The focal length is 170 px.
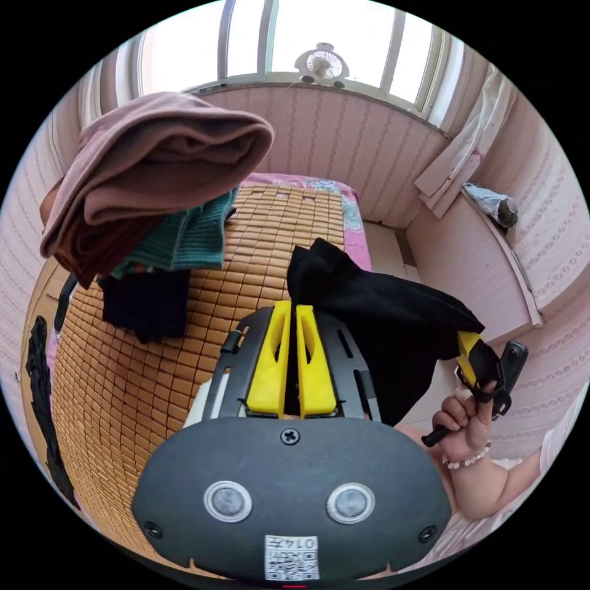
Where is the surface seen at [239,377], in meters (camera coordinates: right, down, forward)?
(-0.026, 0.034, 0.069)

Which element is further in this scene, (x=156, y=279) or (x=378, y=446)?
(x=156, y=279)

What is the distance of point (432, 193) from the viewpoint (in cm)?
90.7

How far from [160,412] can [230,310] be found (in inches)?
8.79

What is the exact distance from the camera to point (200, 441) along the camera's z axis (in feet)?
0.130

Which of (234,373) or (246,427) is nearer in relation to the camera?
(246,427)

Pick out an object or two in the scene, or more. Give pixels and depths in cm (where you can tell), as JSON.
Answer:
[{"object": "black pants", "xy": [380, 320]}, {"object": "bamboo mat", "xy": [154, 369], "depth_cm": 22.7}]

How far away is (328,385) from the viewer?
0.068m

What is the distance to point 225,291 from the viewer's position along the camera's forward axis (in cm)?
31.2

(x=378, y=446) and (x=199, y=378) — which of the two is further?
(x=199, y=378)

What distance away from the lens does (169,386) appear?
21.8 centimetres

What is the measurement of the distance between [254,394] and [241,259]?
0.328 meters

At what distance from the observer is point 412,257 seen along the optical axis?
131.9 centimetres

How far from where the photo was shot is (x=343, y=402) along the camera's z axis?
0.061m

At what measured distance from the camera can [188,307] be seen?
288mm

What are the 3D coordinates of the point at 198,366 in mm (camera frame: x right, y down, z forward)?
(-163, 107, 242)

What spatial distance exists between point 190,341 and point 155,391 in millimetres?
115

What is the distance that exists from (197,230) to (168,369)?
0.787ft
